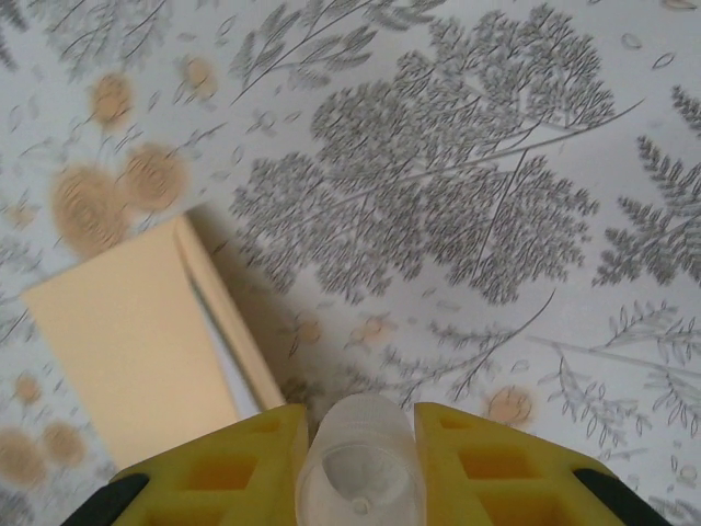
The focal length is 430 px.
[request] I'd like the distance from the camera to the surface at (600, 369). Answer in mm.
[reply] 169
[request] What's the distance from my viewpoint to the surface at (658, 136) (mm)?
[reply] 146
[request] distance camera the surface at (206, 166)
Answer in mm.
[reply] 187
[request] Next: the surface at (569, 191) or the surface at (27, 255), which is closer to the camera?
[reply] surface at (569, 191)
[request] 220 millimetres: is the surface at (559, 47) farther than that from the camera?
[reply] no
